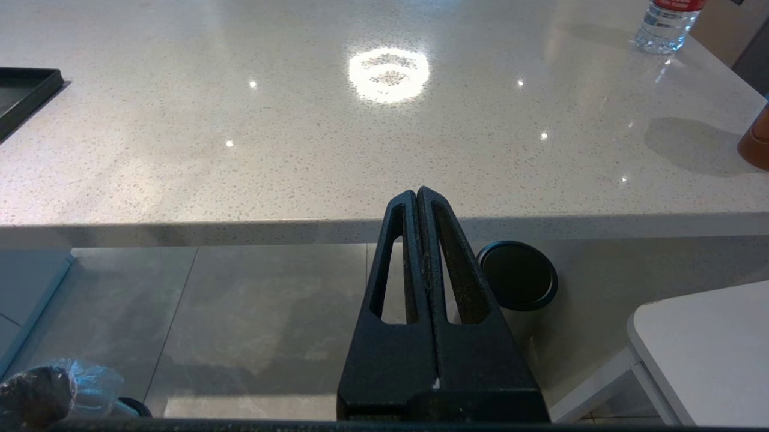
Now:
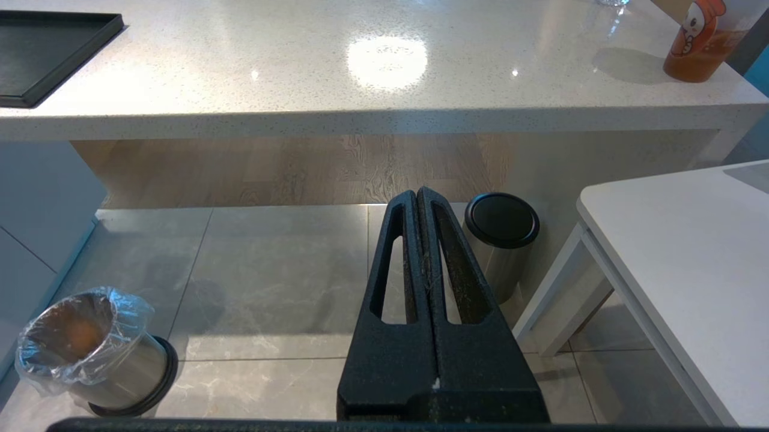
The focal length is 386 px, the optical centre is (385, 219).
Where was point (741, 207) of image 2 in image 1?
out of view
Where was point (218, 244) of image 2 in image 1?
[203, 287]
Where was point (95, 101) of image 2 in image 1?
[4, 201]
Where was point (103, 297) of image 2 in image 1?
[62, 373]
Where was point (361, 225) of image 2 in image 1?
[359, 265]
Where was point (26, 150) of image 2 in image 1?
out of view
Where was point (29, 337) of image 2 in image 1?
out of view
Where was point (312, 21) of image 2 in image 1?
[295, 76]
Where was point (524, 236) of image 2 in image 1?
[540, 297]
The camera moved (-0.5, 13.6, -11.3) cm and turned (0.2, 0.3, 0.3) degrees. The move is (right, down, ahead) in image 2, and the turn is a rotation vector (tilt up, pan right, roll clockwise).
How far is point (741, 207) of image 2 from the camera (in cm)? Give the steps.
Match in image 1: out of view, so can't triangulate
Estimated depth: about 50.1 cm
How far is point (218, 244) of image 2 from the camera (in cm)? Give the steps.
Match in image 1: (203, 287)
Lens distortion: small
Without the rotation = (203, 287) rotated by (-0.2, -0.3, -0.3) degrees = (201, 290)
Disparity in y = 290 - 244 = 46 px
Pixels from centre = 290 - 219 = 71 px
Depth = (focal length * move down - pixels from centre * move ahead) / disparity = (386 * 13.6 - 71 * (-11.3)) / 46 = (5249.6 - (-802.3)) / 46 = 6051.9 / 46 = 131.6 cm
